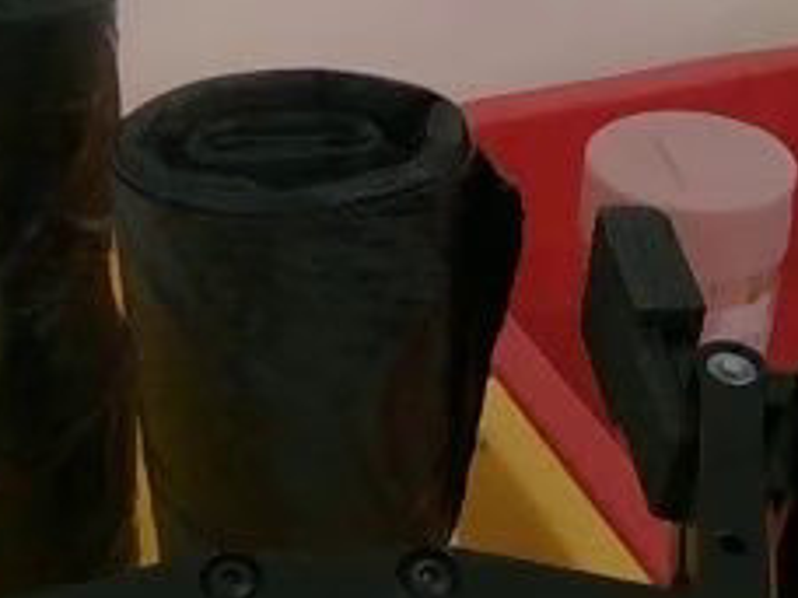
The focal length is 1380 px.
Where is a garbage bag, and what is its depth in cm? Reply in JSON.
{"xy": [313, 222], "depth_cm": 17.4}
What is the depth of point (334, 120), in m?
0.196
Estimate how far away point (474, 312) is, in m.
0.193
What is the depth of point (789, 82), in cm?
46.3
